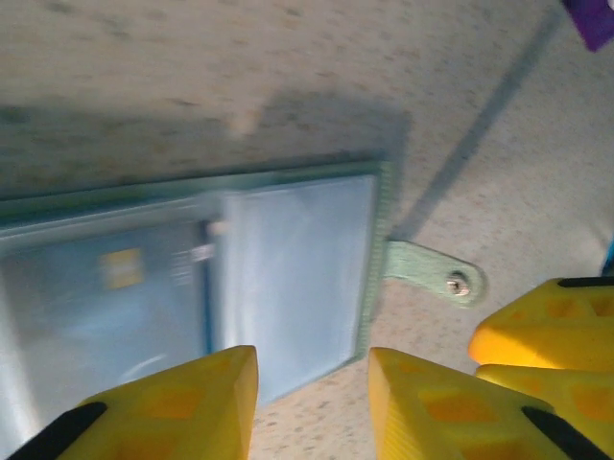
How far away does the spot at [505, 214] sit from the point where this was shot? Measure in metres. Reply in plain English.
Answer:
The distance between the lens and the spot at [505, 214] is 0.257 m.
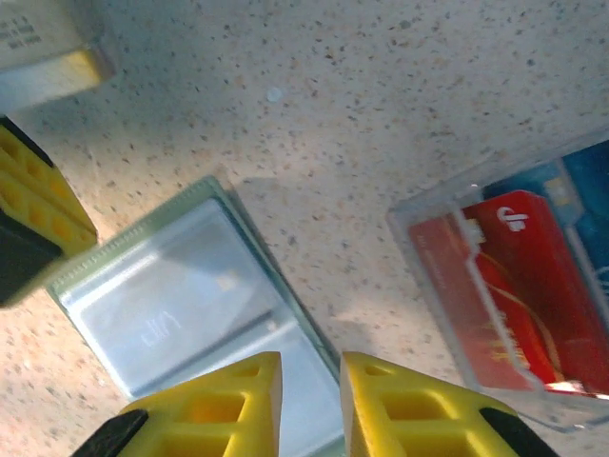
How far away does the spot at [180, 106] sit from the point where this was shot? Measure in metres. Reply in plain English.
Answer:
The distance between the lens and the spot at [180, 106] is 0.185 m.
